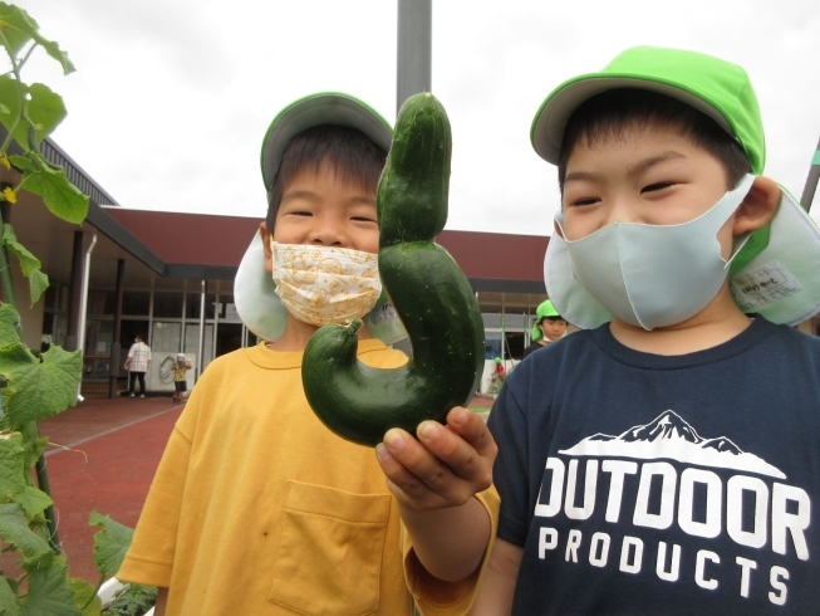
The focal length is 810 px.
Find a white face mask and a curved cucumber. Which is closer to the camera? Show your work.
White face mask: at (654, 265), depth ≈ 59.5 cm
Curved cucumber: at (412, 299), depth ≈ 49.0 cm
Compare the depths: 49.0 < 59.5
Closer to the camera: curved cucumber
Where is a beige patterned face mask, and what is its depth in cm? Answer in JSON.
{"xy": [325, 282], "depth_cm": 67.5}
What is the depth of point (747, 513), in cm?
53.5
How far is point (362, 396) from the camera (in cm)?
50.0
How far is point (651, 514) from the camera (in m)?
0.554
